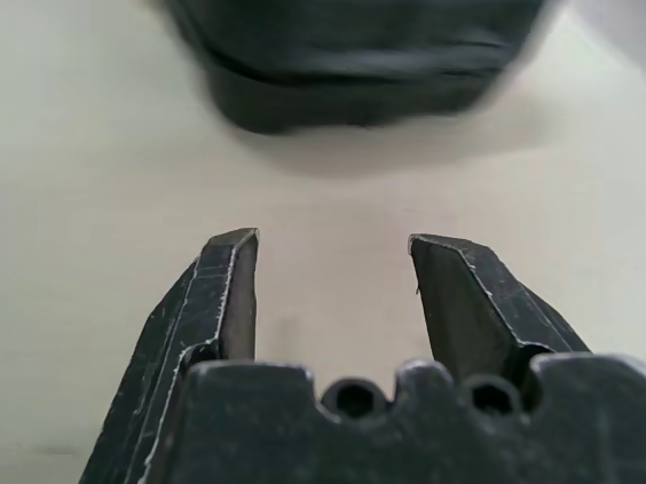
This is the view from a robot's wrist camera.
At what distance from the camera does the spot at (144, 336) appear? (in centimetres) Round it. 6
Order the spot at (359, 403) and the spot at (297, 80) by distance to the camera: which is closest? spot at (359, 403)
distance camera the spot at (250, 132)
(in centimetres) Round it. 17
Let me know whether the spot at (541, 358) is farther from the camera than 3 cm. Yes
what depth is the spot at (324, 49) at
(in centimetres) Round it. 15
Find the distance between the spot at (230, 235) and the camera. (in centimetres) Round it. 10
